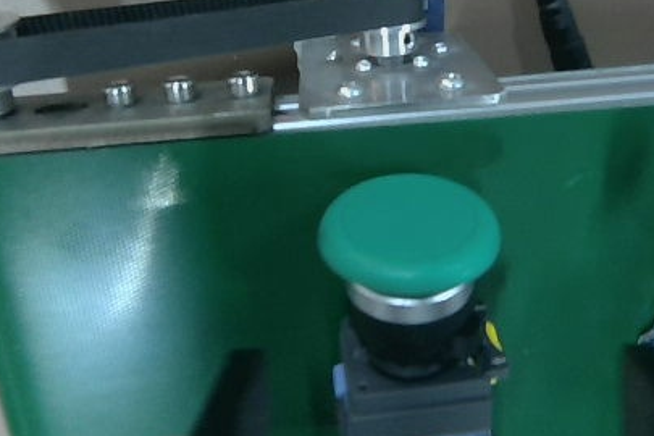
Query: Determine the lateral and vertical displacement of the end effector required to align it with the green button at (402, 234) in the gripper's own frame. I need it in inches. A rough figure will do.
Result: left: 0 / up: 1
